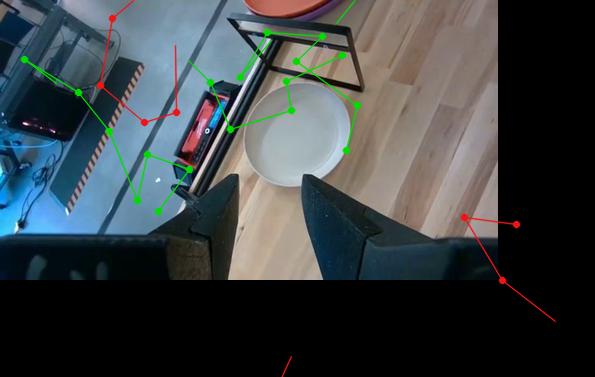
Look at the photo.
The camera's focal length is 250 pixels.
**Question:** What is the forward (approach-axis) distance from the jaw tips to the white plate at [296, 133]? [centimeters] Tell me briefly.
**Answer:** Around 36.5cm to go.

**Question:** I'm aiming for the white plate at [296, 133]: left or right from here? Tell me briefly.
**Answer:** Going by the photo, right.

